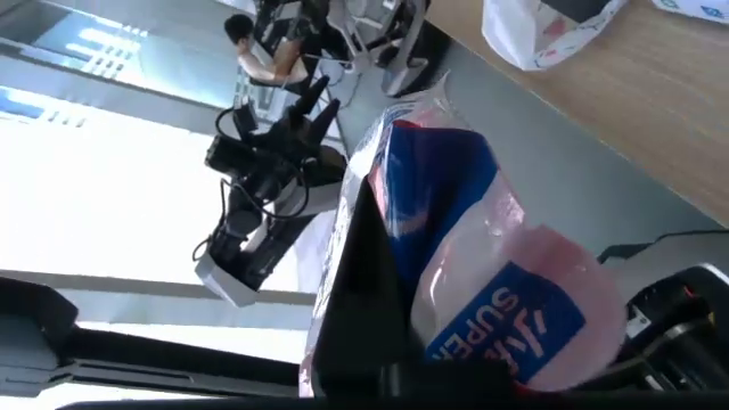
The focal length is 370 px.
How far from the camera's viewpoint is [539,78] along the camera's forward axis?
529 millimetres

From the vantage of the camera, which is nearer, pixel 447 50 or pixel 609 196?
pixel 609 196

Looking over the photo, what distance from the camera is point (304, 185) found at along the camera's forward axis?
23.58 inches

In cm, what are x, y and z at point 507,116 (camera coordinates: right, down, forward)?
(62.0, -37.5, 160.8)

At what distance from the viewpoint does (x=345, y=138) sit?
3.160 metres

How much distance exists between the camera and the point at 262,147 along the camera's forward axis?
59.1cm

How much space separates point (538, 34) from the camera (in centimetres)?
47.7

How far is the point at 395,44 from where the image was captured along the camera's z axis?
6.980 ft

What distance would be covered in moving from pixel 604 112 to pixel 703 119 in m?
0.098

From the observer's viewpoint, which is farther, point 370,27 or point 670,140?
point 370,27

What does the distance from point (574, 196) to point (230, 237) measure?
3.690ft

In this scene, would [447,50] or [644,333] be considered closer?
[644,333]

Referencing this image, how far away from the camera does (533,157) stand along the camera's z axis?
1.446 metres

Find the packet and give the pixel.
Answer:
[490,262]

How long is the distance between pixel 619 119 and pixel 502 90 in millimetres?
1357

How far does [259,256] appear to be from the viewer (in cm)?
74.4

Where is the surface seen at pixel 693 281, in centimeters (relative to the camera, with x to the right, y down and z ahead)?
(67.1, 16.0, 75.7)

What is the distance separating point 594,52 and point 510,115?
3.951ft
